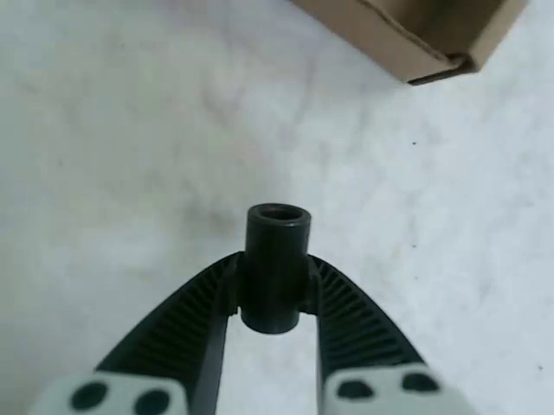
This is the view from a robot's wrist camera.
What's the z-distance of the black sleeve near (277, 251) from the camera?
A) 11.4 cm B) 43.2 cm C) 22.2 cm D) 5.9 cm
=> A
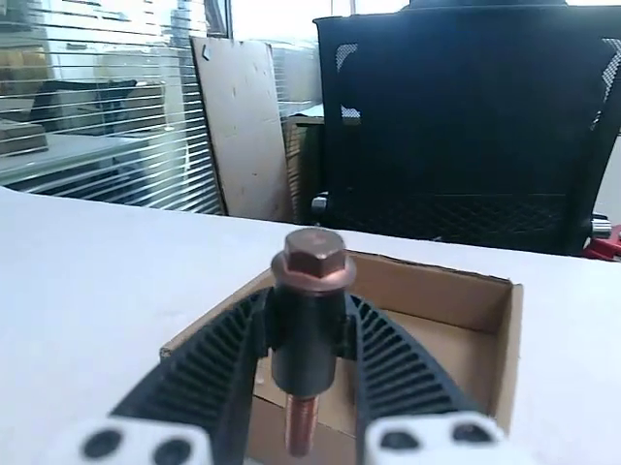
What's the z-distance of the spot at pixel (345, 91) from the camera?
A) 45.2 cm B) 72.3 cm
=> B
